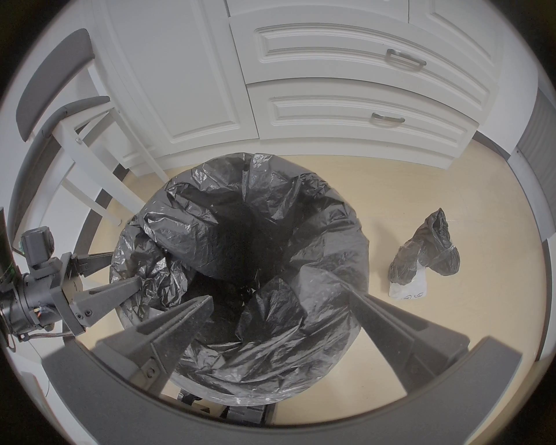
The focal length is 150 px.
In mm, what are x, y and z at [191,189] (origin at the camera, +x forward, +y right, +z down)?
(156, -99, -38)

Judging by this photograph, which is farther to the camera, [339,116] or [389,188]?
[389,188]

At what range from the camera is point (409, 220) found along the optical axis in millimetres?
346

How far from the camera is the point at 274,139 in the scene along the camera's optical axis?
46.3cm

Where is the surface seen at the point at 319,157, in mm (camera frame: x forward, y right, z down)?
(500, 147, -232)

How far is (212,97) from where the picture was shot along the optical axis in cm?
32.9

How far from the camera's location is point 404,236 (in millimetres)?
328

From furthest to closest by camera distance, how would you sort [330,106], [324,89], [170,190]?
[330,106] → [324,89] → [170,190]

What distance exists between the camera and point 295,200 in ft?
0.501

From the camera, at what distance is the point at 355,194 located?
41.0 centimetres

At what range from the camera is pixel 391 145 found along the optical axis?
1.335 feet

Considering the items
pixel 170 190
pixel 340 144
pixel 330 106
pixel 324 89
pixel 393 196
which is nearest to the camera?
pixel 170 190

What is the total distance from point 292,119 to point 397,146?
0.372 m

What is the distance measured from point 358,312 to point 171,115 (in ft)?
2.122

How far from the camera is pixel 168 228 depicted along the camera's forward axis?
0.144 metres

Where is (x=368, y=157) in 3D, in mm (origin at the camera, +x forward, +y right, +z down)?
(475, 333, -240)

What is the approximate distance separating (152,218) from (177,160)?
0.576 meters

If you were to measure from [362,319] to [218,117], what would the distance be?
0.550 metres

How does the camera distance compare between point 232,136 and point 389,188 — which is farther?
point 232,136

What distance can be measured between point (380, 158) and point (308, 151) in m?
0.276

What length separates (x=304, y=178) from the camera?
0.142 meters

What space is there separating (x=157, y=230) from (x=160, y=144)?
1.884ft
